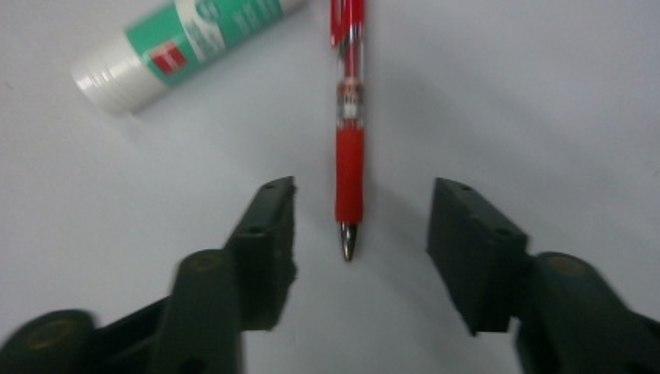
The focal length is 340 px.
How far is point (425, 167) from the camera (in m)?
0.145
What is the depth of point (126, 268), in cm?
14.9
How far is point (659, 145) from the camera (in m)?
0.142
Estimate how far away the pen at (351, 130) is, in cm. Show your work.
Physical span: about 1.1 cm
Edges: (337, 130), (363, 130)
Apparent span = 363 - 337 = 26 px
Depth = focal length * physical span / apparent span = 340 * 1.1 / 26 = 14.4 cm
